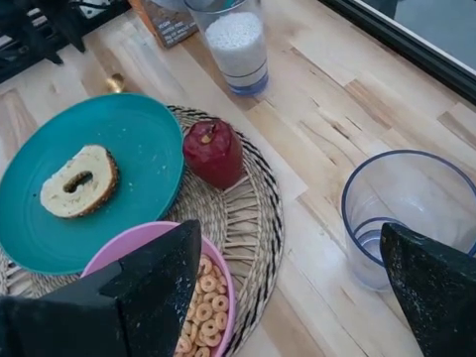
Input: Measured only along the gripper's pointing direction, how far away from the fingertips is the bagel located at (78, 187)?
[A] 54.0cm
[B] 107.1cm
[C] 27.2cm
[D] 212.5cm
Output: C
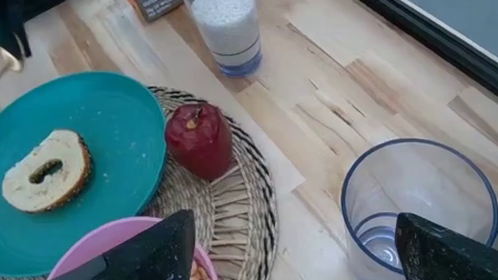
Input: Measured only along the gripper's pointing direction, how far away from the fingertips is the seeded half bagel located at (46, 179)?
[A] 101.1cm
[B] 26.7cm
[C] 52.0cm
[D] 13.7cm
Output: B
